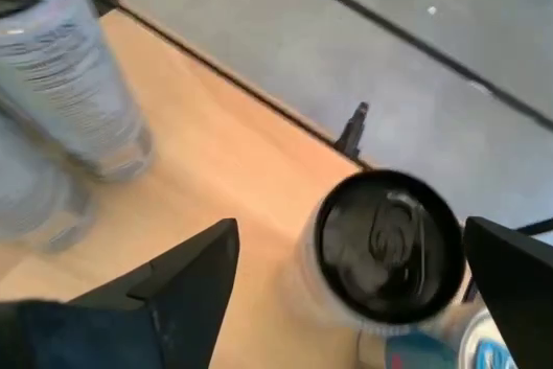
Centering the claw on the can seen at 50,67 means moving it 12 cm left and 5 cm up.
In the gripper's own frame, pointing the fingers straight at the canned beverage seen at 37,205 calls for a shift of 16 cm left and 2 cm down.
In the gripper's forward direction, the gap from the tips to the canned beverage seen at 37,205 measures 7 cm.
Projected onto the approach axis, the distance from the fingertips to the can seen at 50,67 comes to 5 cm.
